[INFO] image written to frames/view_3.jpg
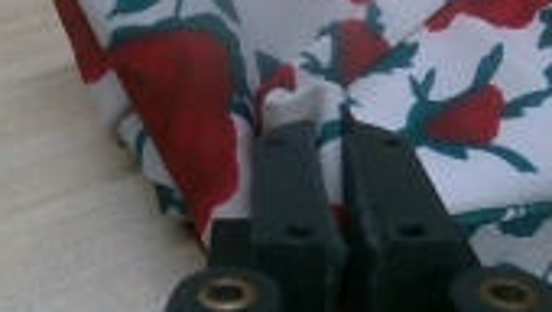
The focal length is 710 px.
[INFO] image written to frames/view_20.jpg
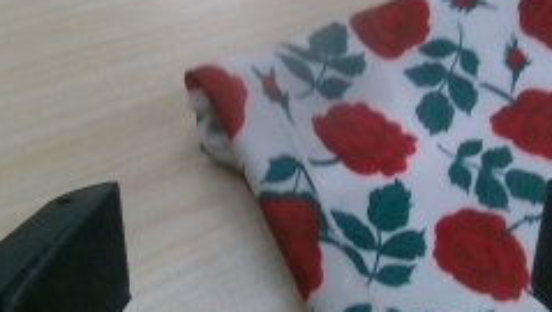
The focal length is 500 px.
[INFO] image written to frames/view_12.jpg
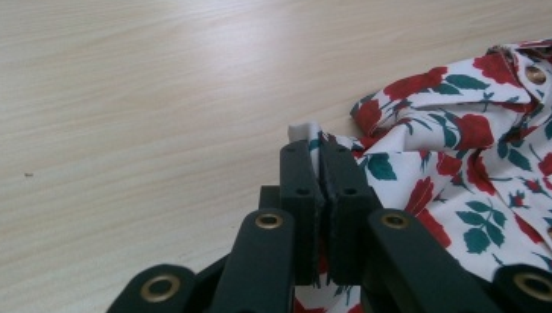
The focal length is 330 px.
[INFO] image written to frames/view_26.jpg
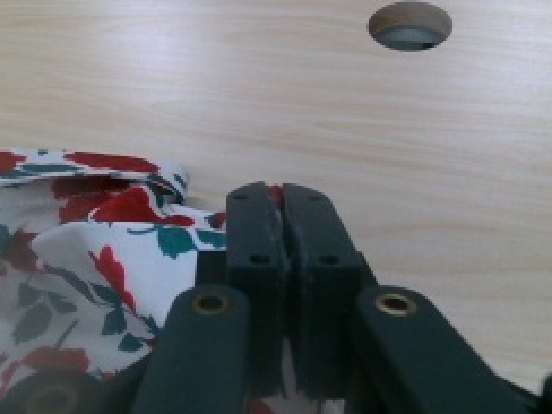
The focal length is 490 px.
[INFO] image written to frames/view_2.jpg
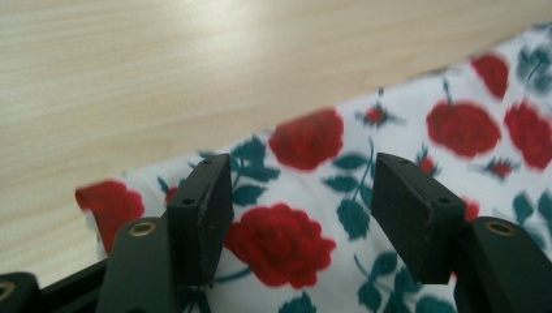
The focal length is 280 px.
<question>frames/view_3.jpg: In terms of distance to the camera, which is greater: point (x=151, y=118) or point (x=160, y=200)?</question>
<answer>point (x=160, y=200)</answer>
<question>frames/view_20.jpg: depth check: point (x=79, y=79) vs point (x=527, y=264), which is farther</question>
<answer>point (x=79, y=79)</answer>
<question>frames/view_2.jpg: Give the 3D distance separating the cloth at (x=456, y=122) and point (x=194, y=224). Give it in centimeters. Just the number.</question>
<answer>14.6</answer>
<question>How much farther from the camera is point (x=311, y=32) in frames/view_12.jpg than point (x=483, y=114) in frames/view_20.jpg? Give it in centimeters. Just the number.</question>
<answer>9.3</answer>
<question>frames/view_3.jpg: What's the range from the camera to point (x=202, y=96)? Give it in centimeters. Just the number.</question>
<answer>9.9</answer>
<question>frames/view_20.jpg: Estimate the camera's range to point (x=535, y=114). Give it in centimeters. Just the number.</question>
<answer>19.9</answer>
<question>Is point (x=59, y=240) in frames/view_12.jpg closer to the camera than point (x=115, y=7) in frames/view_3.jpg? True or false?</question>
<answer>False.</answer>
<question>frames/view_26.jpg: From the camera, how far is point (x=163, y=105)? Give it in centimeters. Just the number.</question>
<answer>28.8</answer>
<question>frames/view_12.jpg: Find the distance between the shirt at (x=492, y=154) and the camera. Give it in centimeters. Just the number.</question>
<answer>20.8</answer>
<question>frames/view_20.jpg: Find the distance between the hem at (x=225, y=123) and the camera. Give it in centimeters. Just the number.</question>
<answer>16.0</answer>
